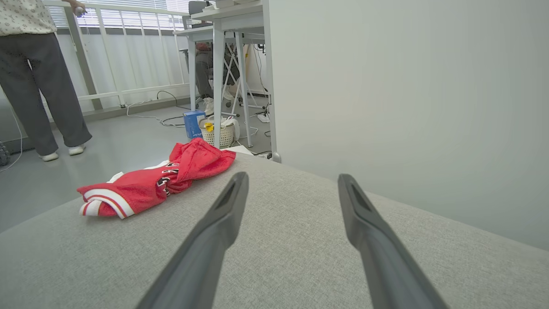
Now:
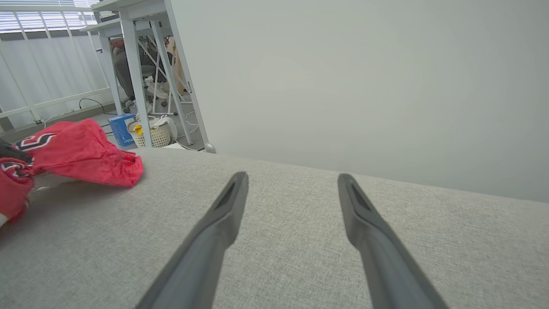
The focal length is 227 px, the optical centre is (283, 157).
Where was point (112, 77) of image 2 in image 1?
[193, 76]
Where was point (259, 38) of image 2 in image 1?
[352, 64]
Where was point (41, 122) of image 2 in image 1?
[124, 106]
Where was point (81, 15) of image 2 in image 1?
[171, 18]
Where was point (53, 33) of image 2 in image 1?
[146, 32]
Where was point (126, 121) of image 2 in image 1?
[198, 117]
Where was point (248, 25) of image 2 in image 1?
[343, 50]
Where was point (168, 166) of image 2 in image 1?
[258, 176]
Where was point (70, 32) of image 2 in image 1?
[160, 32]
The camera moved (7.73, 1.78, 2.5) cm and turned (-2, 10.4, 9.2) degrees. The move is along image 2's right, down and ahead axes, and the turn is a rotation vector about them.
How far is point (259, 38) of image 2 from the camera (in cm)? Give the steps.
Match in image 1: (352, 64)
Lens distortion: small
Corrected for the turn = (352, 64) rotated by (2, -10.4, -9.2) degrees = (294, 51)
Parallax in x = 294 − 259 = 35 px
Pixels from centre = 294 − 283 = 11 px
Depth = (focal length × move right − pixels from centre × move ahead) / parallax = (227 × 7.73 − 11 × 2.5) / 35 = (1754.71 − 27.5) / 35 = 1727.21 / 35 = 49.3 cm
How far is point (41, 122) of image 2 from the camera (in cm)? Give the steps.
Match in image 1: (124, 106)
Lens distortion: too large to triangulate
Depth ≈ 199.6 cm
